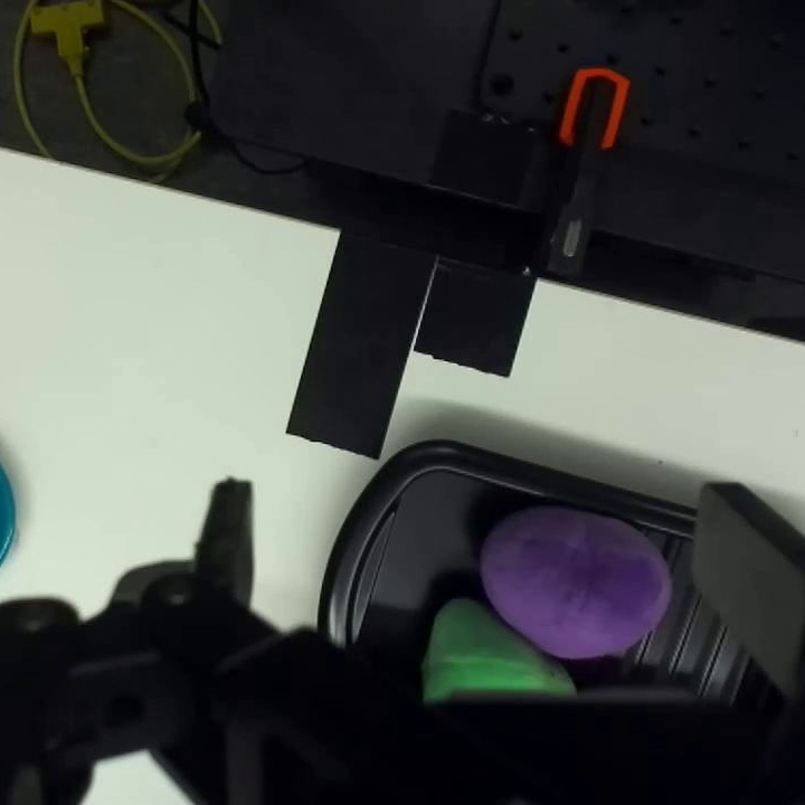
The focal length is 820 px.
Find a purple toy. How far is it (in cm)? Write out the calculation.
Location: (574, 568)
Endpoints: (481, 565), (667, 605)
Size in pixels = sqrt((667 - 481)^2 + (605 - 565)^2) = 190 px
Actual size ≈ 8.2 cm
Distance from the camera = focal length * actual size / size in pixels = 820 * 8.2 / 190 = 35.4 cm
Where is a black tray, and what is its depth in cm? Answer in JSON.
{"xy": [445, 488], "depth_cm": 41.8}
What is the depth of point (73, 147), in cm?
121.8
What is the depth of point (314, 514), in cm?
43.4
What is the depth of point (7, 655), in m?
0.101
